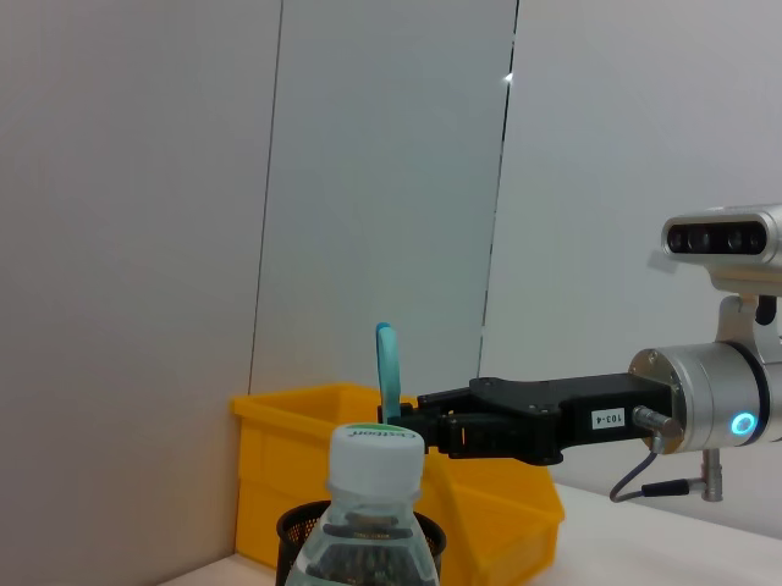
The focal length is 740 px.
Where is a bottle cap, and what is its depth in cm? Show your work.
Location: (375, 460)
Opposite edges: (330, 455), (423, 465)
Size in pixels = √((423 − 330)² + (465 − 455)²) = 94 px
Real size ≈ 3.0 cm
Distance = focal length × real size / size in pixels = 740 × 3.0 / 94 = 23.6 cm
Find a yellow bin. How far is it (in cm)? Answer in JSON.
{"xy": [495, 507], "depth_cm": 57.0}
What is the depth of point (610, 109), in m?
0.826
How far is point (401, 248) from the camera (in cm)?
73.4
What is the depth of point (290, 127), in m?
0.579
